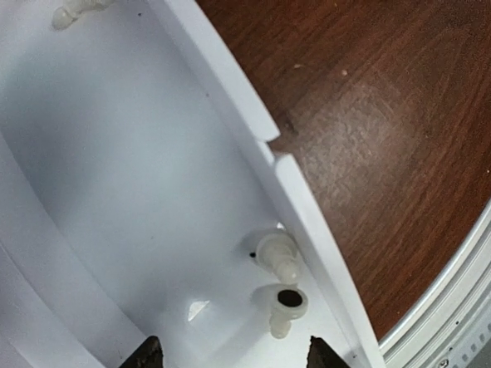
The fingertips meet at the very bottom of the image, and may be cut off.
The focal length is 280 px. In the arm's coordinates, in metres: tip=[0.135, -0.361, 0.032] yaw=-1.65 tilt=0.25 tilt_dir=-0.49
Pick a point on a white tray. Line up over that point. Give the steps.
White tray: pixel (120, 174)
Where the gripper would land: (230, 320)
Offset right in the image: about -0.040 m
Offset up in the image: about 0.063 m
Image right, in the arm's axes = (cos(yaw), sin(yaw)) = (cos(-1.65), sin(-1.65)) = (-0.079, -0.997)
Image up, in the arm's axes = (-sin(yaw), cos(yaw)) = (0.997, -0.079)
Move = offset right * image right + offset up * image up = -0.040 * (-0.079, -0.997) + 0.063 * (0.997, -0.079) = (0.066, 0.035) m
Goal = tip + move = (0.135, -0.361) + (0.066, 0.035) = (0.201, -0.326) m
Length of the move = sqrt(0.066^2 + 0.035^2) = 0.075 m
Lined up to begin with (within 0.02 m)? 0.075 >= 0.02, so no
